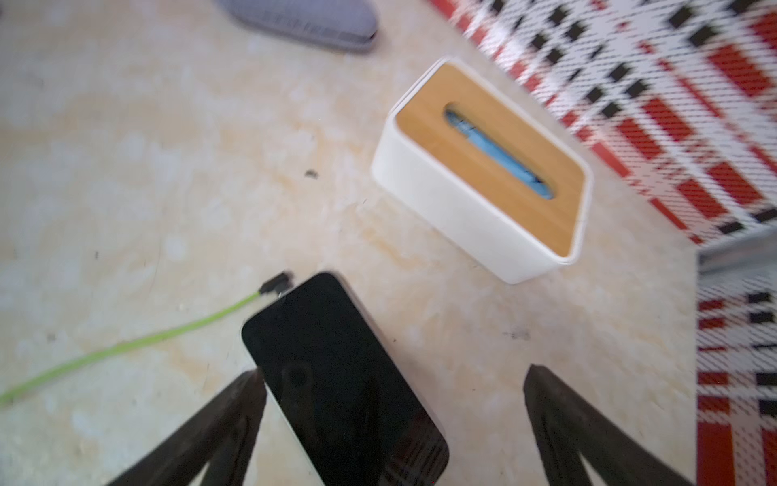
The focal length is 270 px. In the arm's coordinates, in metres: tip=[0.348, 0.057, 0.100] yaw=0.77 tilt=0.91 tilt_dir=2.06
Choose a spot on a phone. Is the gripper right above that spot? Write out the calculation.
Phone: at (365, 429)
Where the gripper would land: (343, 379)
Error right in the image ≈ 0.015 m
Error up in the image ≈ -0.027 m
Image right, in the arm's axes = (cos(yaw), sin(yaw)) = (cos(0.77), sin(0.77)) = (0.718, 0.696)
Image up, in the arm's axes = (-sin(yaw), cos(yaw)) = (-0.696, 0.718)
Move = error right · image right + error up · image up = 0.015 · (0.718, 0.696) + (-0.027) · (-0.696, 0.718) = (0.030, -0.009) m
New position = tip + move = (0.348, 0.057) + (0.030, -0.009) = (0.378, 0.048) m
Distance to move = √(0.030² + (-0.009)²) = 0.031 m
Lined up (within 0.02 m)? 0.031 ≥ 0.02, so no
